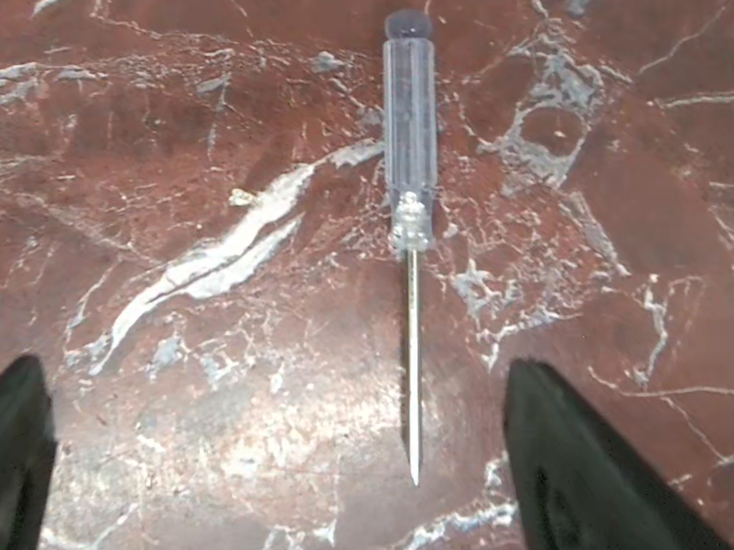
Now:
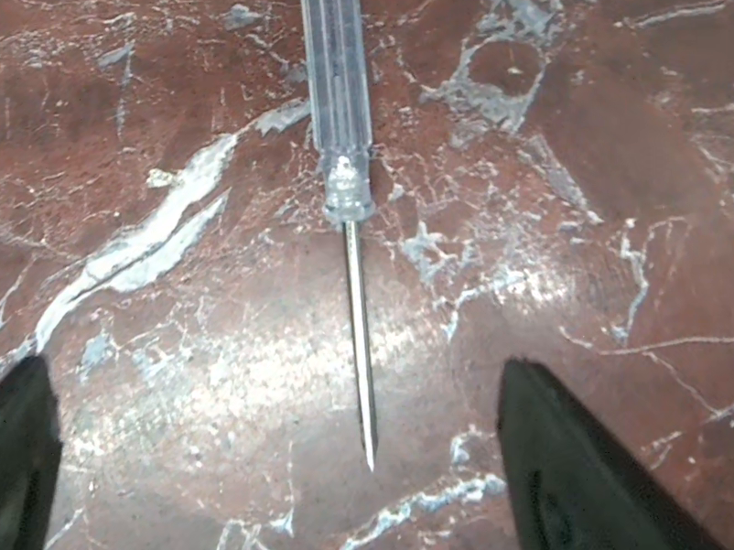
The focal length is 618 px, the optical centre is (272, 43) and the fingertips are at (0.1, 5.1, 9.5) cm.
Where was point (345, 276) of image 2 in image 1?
[402, 301]
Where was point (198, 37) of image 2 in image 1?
[287, 76]
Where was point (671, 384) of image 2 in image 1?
[684, 429]
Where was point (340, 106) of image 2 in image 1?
[412, 148]
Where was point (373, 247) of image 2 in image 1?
[428, 278]
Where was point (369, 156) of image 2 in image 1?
[432, 195]
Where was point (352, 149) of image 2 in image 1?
[420, 186]
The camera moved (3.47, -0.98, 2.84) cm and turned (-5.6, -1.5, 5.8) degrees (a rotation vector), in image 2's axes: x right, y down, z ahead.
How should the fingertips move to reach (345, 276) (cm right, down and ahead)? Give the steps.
Same point in image 1: (402, 301)
Lens distortion: small
Without the rotation = (402, 301) rotated by (5.6, 1.5, -5.8) degrees = (436, 219)
Disparity in x = 436 − 345 = 91 px
Pixels from centre = 436 − 272 = 164 px
Depth = (focal length × move right − pixels from centre × move ahead) / disparity = (618 × 3.47 − 164 × 2.84) / 91 = (2144.46 − 465.76) / 91 = 1678.7 / 91 = 18.4 cm
Right of the camera ≈ 2.2 cm
Down from the camera ≈ 6.5 cm
From the fingertips = (right, down, depth) − fingertips = (2.2, 6.5, 18.4) − (0.1, 5.1, 9.5) = (2.1, 1.4, 8.9) cm
If I closed now, would that point be between the fingertips? no
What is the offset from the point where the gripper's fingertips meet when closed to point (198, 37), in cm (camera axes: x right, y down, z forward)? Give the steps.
Same point in image 1: (287, 76)
Lens distortion: small
Without the rotation = (287, 76) rotated by (5.6, 1.5, -5.8) degrees = (303, 13)
Disparity in x = 303 − 198 = 105 px
Pixels from centre = 303 − 272 = 31 px
Depth = (focal length × move right − pixels from centre × move ahead) / disparity = (618 × 3.47 − 31 × 2.84) / 105 = (2144.46 − 88.04) / 105 = 2056.42 / 105 = 19.6 cm
Right of the camera = (x − centre x) × depth / focal length = (198 − 272) × 19.6 / 618 = -2.3 cm
Down from the camera = (y − centre y) × depth / focal length = (37 − 43) × 19.6 / 618 = -0.2 cm
From the fingertips = (right, down, depth) − fingertips = (-2.3, -0.2, 19.6) − (0.1, 5.1, 9.5) = (-2.4, -5.3, 10.1) cm
If I closed now, would that point be between the fingertips? no
